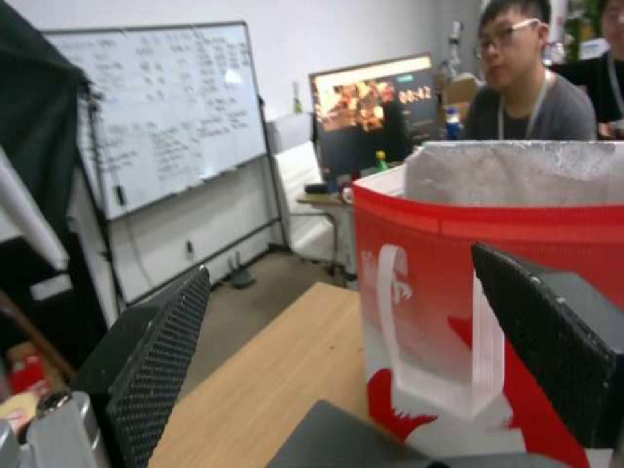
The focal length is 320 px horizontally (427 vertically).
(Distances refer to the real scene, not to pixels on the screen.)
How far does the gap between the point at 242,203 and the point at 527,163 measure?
8.988 feet

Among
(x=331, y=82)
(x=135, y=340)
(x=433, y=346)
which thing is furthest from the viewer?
(x=331, y=82)

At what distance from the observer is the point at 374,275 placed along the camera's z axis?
0.406 m

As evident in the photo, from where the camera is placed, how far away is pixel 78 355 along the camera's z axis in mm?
2167

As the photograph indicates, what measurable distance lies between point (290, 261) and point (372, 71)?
1959mm

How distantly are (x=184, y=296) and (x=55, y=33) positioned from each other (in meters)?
2.422

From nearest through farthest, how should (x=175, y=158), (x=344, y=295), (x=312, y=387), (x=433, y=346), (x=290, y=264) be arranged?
(x=433, y=346) → (x=312, y=387) → (x=344, y=295) → (x=175, y=158) → (x=290, y=264)

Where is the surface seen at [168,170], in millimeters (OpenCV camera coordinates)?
(-1068, -376, 2334)

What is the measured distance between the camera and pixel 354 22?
3.632 meters

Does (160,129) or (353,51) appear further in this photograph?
(353,51)

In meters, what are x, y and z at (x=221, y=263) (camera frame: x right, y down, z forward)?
(-0.840, 0.177, 2.930)

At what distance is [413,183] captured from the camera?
516 millimetres

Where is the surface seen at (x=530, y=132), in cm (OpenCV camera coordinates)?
(70.8, -25.8, 101.7)

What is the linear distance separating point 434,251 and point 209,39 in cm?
259.8

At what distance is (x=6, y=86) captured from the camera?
0.807m

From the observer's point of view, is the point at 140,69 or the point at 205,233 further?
the point at 205,233

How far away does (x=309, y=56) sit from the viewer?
322.5 centimetres

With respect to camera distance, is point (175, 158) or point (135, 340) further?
point (175, 158)

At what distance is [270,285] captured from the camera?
2.837 meters

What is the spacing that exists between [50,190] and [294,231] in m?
1.297

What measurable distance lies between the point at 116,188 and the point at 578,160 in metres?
2.397

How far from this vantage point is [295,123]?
2949 millimetres

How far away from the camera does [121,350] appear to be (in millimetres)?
76
